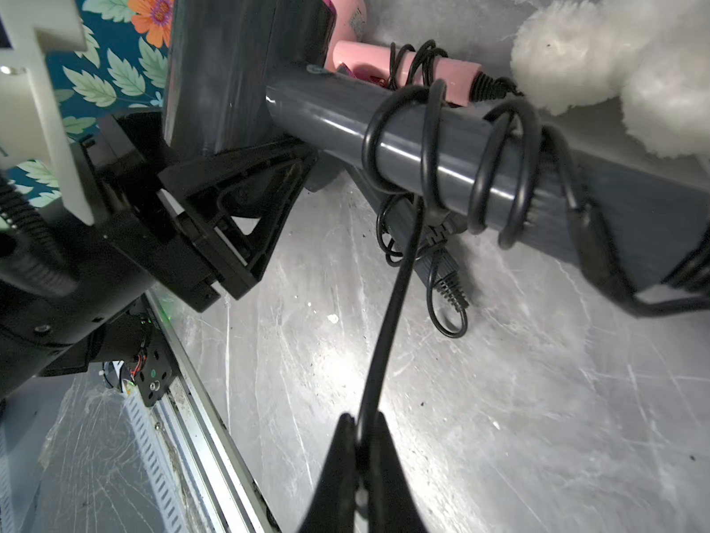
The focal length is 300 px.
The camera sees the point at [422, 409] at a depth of 27 cm.
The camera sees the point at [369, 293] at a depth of 32 cm.
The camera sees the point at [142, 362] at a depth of 45 cm.
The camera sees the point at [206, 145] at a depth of 15 cm.
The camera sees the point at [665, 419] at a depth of 20 cm.
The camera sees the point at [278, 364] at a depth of 36 cm.
